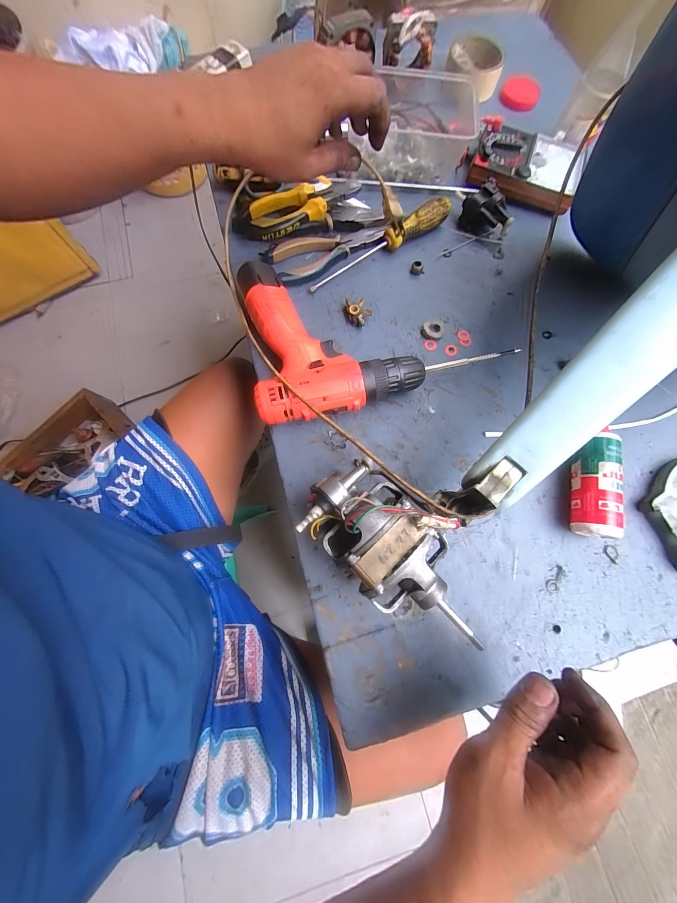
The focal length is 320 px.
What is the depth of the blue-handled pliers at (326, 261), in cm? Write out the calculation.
Edges: (262, 259), (382, 236)
Real span across the line of sight ≈ 15.8 cm
Span in pixels = √((382 - 262)² + (259 - 236)²) = 122 px
Depth = focal length × real span / span in pixels = 320 × 15.8 / 122 = 41.4 cm
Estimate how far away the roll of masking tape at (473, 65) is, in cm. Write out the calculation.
Edges: (452, 41), (497, 85)
Real span across the line of sight ≈ 9.6 cm
Span in pixels = √((497 - 452)² + (85 - 41)²) = 63 px
Depth = focal length × real span / span in pixels = 320 × 9.6 / 63 = 48.8 cm
